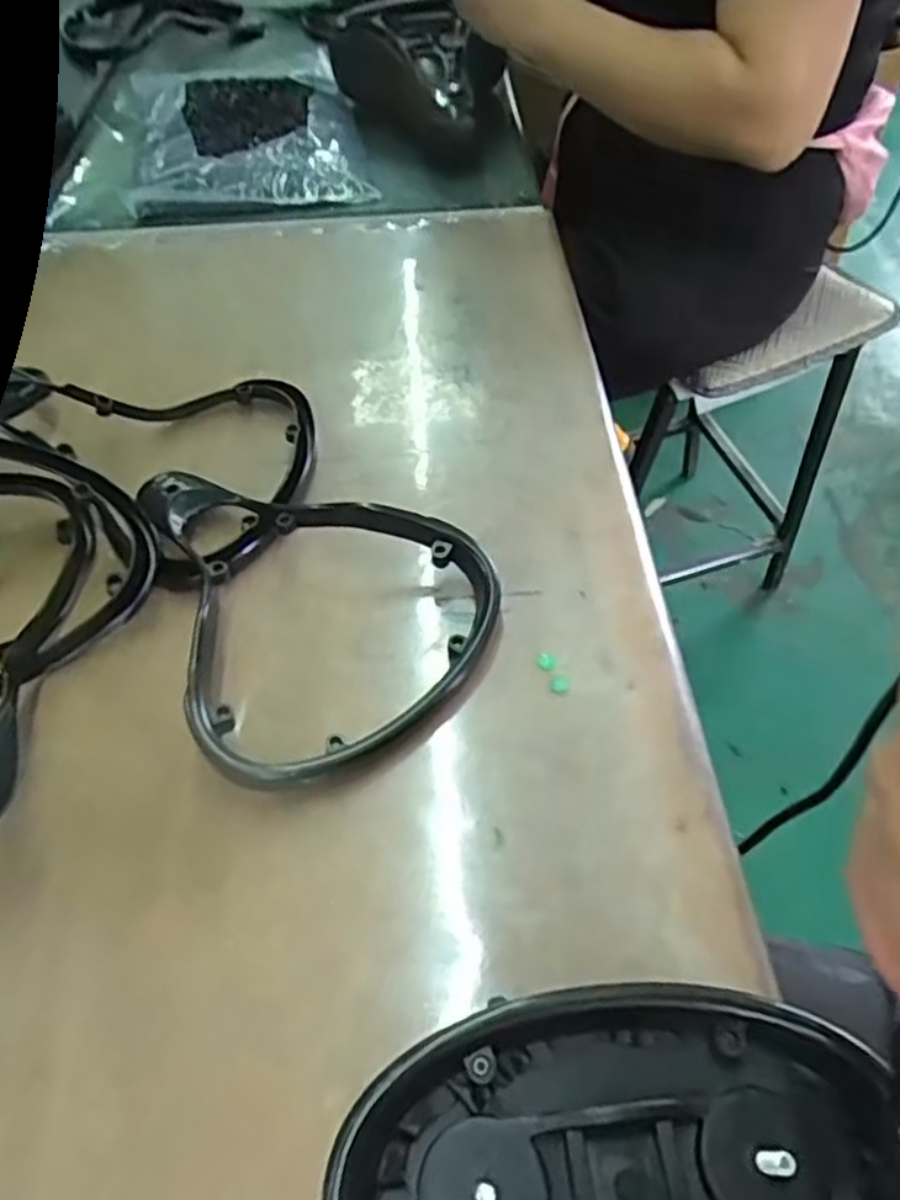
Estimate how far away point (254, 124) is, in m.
0.80
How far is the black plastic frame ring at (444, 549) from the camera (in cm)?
44.5
